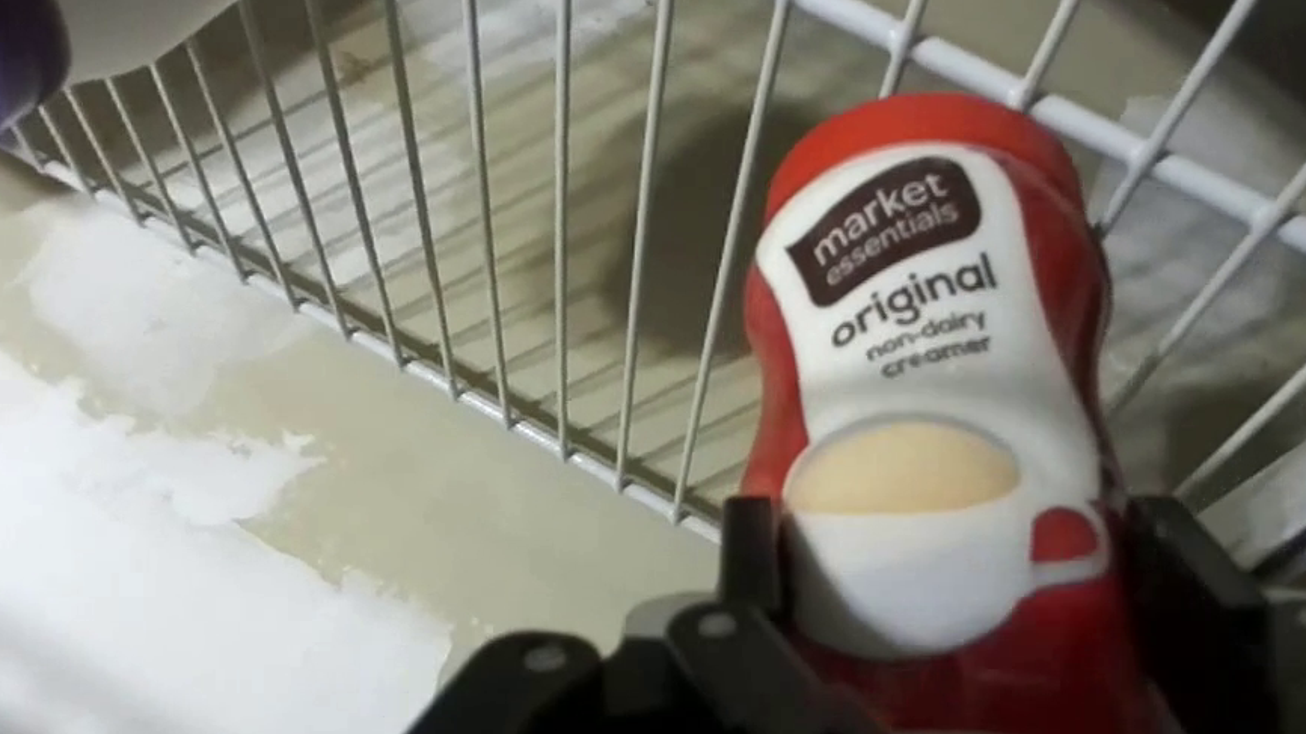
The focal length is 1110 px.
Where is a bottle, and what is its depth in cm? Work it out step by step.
Location: (931, 458)
Edges: (748, 461), (1099, 423)
Span in the image = √((1099 - 748)² + (461 - 423)²) = 353 px
Physical span ≈ 5.4 cm
Distance from the camera = focal length · physical span / span in the image = 1110 · 5.4 / 353 = 17.0 cm
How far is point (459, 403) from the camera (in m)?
0.45
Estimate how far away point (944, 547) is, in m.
0.15
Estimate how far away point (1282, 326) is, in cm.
22.2
